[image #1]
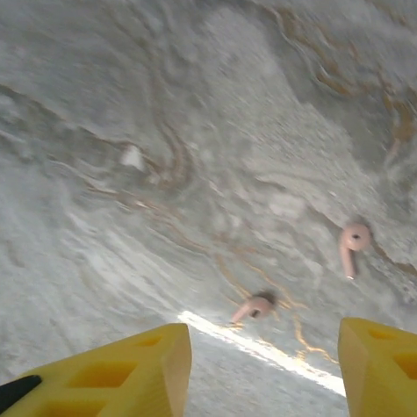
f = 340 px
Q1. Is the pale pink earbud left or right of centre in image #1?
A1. Right.

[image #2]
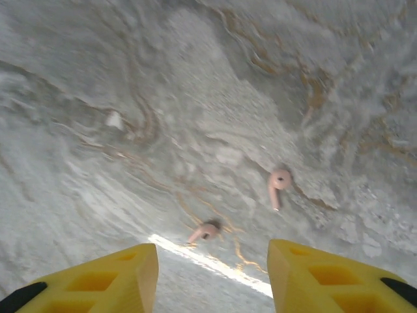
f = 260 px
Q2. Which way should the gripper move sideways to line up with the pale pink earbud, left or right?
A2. Right.

